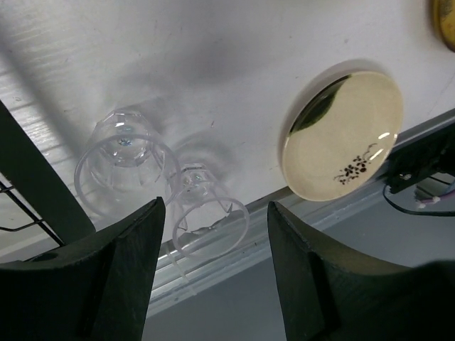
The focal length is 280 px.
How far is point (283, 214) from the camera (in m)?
0.119
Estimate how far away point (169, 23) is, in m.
0.201
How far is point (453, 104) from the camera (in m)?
0.358
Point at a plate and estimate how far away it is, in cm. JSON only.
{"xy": [342, 136], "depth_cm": 31.3}
